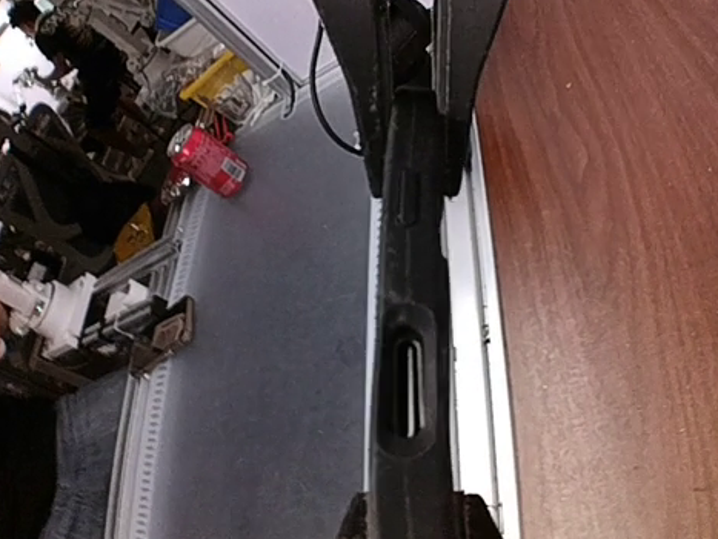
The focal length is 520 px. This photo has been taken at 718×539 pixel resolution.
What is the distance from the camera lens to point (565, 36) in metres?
0.482

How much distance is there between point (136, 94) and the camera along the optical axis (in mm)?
3369

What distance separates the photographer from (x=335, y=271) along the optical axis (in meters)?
0.535

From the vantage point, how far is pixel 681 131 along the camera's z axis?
0.352m

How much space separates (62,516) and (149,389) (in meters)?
0.378

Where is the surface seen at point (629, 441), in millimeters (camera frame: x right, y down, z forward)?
(169, 113, 289)

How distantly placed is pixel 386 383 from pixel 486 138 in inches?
17.76

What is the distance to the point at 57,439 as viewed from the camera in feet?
2.816

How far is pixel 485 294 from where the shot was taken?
412mm

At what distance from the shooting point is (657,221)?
33.9cm

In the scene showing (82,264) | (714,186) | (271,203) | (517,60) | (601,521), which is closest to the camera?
(601,521)

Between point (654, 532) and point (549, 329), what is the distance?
16.4 centimetres

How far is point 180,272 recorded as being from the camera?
0.756 meters

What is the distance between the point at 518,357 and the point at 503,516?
0.118m

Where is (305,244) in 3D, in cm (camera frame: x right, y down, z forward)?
(-6.1, -2.7, 58.8)

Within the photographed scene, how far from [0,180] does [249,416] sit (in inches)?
63.33

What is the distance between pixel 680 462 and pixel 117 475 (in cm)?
67.7

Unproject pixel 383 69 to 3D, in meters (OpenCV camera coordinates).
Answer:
(0.005, -0.049, 0.123)

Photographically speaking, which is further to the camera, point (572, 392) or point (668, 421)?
point (572, 392)

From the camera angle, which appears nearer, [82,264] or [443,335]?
[443,335]

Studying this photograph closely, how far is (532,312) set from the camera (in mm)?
377

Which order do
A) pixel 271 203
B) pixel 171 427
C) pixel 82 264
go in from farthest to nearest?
1. pixel 82 264
2. pixel 271 203
3. pixel 171 427

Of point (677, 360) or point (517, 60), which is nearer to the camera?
point (677, 360)
